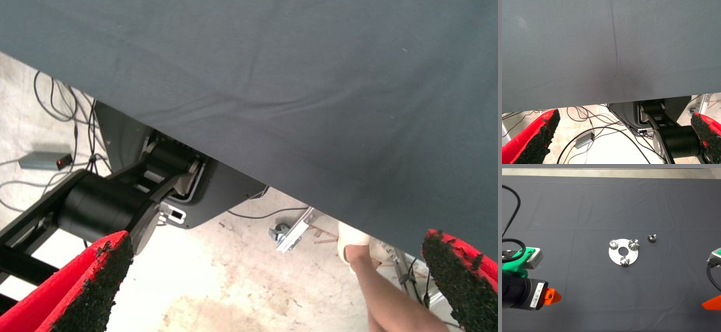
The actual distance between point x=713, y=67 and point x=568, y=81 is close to 319 mm.
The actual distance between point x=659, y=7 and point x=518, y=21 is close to 265 mm.
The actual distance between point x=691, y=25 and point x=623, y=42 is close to 135 mm.
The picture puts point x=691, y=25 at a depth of 256 mm.
